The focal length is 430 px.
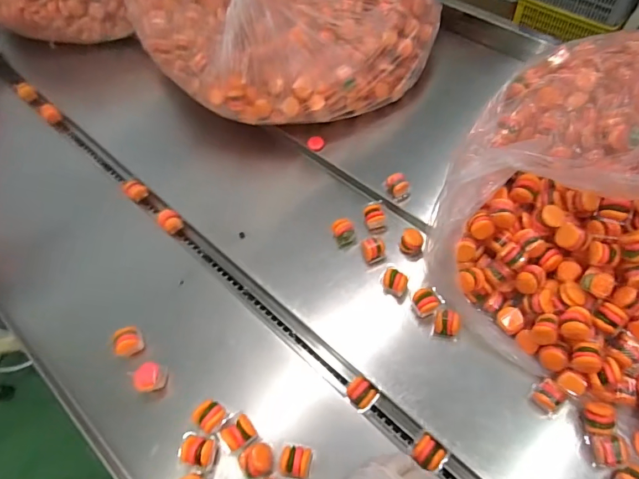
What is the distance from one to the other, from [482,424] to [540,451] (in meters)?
0.069

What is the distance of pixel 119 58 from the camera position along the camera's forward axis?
1.065 metres

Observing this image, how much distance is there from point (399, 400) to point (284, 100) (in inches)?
19.10

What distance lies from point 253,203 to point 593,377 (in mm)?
655

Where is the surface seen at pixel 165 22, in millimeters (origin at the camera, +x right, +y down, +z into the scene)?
(-249, -355, 739)

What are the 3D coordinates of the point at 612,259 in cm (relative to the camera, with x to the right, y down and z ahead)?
(34.2, 2.4, 47.3)

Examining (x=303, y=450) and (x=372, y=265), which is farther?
(x=372, y=265)

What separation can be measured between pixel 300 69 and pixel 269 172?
22.2 cm

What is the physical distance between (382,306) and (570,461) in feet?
0.928

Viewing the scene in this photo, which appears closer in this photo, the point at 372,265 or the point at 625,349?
the point at 625,349

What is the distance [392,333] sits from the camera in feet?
1.856

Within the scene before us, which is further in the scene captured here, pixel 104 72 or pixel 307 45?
pixel 104 72

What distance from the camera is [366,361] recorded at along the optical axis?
0.552m

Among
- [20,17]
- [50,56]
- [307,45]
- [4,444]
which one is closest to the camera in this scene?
[307,45]

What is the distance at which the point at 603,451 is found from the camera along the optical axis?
17.22 inches

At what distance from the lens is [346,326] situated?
0.584m

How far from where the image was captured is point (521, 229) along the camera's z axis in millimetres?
526

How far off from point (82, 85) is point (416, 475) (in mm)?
1102

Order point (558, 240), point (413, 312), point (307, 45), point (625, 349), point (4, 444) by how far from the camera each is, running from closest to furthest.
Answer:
point (625, 349) → point (558, 240) → point (413, 312) → point (307, 45) → point (4, 444)

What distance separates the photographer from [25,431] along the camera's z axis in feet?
4.259

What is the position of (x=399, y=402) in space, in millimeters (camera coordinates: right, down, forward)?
(97, 197, 509)

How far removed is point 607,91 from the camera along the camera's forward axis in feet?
1.750

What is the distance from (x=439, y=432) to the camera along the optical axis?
0.485 m
